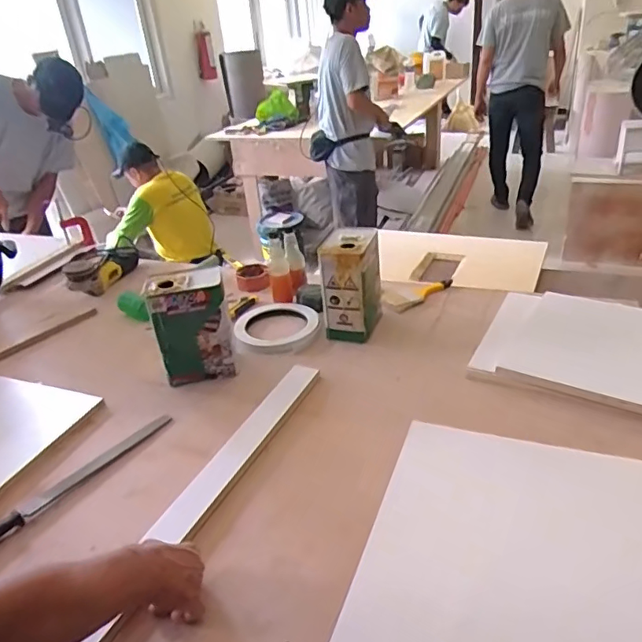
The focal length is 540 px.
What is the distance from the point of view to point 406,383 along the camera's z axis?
3.699ft

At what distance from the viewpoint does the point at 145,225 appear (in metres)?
2.77

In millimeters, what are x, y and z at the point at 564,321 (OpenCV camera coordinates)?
(528, 1, 1178)

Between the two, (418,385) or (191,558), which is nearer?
(191,558)

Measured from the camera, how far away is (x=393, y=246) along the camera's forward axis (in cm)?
177.6

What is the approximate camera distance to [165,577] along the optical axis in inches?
26.66

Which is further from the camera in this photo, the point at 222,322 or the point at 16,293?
the point at 16,293

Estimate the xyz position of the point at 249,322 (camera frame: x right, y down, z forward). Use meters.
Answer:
(-0.179, 0.003, 1.366)

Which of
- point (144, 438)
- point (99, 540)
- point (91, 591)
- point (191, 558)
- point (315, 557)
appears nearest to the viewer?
point (91, 591)

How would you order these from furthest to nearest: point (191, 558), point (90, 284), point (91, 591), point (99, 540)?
point (90, 284) → point (99, 540) → point (191, 558) → point (91, 591)

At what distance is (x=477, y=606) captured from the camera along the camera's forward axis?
2.198 ft

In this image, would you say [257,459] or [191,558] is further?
[257,459]

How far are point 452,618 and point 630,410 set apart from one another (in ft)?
1.81

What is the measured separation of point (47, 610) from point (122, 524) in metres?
0.45

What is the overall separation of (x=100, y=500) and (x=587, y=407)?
0.90 metres

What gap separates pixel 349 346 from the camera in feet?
4.15

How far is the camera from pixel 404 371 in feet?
3.81

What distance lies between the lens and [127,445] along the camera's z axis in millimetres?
1044

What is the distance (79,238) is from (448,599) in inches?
72.56

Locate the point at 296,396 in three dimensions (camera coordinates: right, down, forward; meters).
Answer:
(-0.050, 0.153, 1.096)

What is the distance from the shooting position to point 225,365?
1.19 meters

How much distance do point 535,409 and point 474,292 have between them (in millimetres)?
471

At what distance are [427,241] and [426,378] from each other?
29.90 inches
